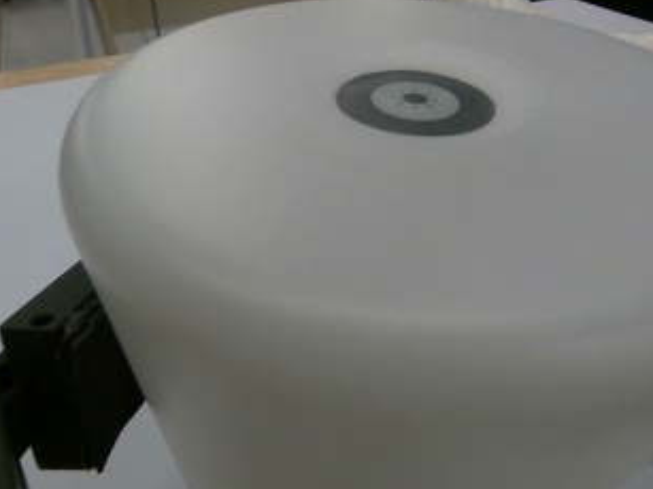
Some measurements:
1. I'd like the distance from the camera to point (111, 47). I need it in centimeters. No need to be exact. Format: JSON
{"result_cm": 147}
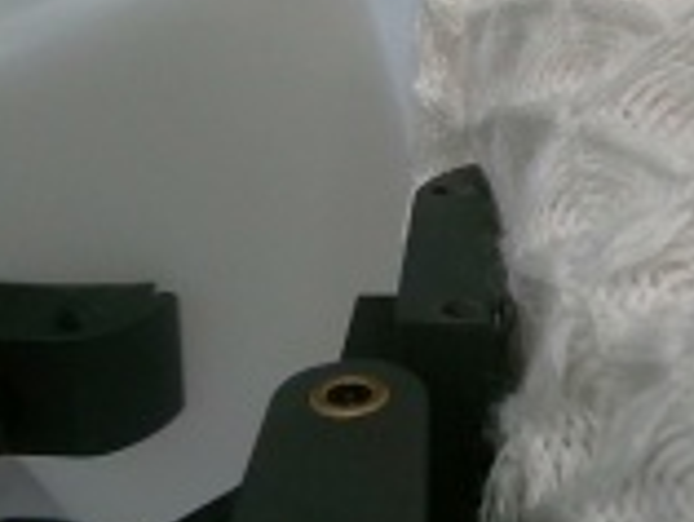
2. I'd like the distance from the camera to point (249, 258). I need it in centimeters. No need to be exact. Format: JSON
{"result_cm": 15}
